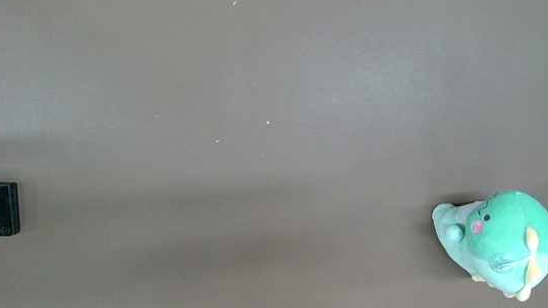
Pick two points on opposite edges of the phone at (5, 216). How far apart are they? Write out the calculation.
True size ≈ 8.5 cm
Endpoints: (5, 182), (5, 236)
Apparent size = 236 - 182 = 54 px
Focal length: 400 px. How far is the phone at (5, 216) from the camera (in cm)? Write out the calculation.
Depth = focal length × true size / apparent size = 400 × 8.5 / 54 = 63.0 cm
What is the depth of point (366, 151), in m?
0.61
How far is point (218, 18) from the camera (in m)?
0.58
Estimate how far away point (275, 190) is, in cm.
61.7
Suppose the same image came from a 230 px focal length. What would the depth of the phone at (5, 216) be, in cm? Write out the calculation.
Depth = focal length × true size / apparent size = 230 × 8.5 / 54 = 36.2 cm
